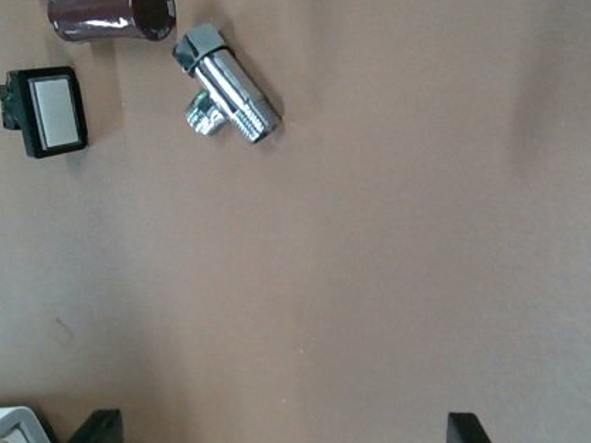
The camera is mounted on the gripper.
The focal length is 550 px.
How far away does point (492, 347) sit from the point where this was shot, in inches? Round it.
Point (492, 347) has a depth from the camera of 10 in.
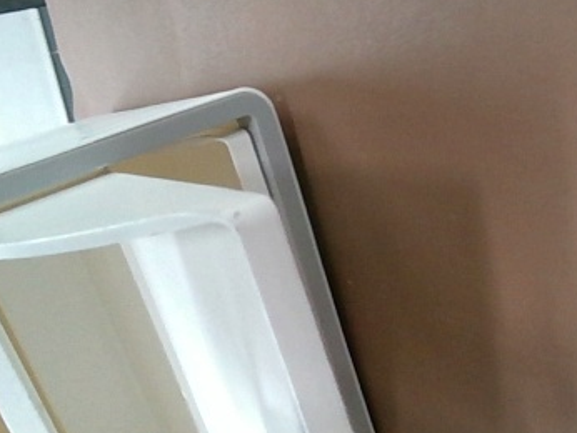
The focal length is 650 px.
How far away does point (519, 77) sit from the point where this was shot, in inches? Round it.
Point (519, 77) has a depth from the camera of 7 in.
